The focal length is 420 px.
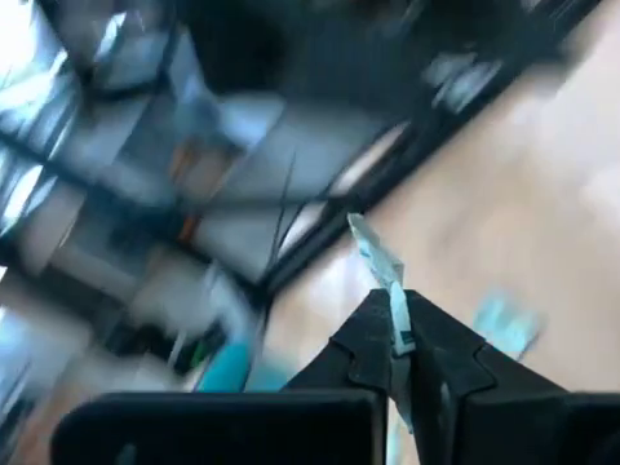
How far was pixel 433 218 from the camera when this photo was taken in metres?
0.42

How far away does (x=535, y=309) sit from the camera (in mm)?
263

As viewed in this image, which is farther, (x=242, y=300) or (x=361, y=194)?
(x=242, y=300)

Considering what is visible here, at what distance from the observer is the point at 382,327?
80 mm

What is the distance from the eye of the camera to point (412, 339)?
8.3cm

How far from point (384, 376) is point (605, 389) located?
0.684ft

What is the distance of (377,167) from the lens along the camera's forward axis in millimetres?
557

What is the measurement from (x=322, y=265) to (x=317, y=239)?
0.04 m

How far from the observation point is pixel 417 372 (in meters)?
0.08

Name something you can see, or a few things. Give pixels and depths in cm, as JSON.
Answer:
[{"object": "sachet", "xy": [399, 314], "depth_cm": 8.9}]

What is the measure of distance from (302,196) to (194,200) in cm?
14.6

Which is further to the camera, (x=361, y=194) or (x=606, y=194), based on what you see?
(x=361, y=194)

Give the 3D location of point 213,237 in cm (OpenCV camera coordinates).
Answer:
(-13.5, 0.6, 61.1)

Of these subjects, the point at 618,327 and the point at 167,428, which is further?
the point at 618,327

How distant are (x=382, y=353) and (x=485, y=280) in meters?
0.27

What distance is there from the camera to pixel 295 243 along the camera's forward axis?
645mm

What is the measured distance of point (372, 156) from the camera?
0.61 meters

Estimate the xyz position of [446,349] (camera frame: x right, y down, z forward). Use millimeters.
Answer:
(23, 20, 69)
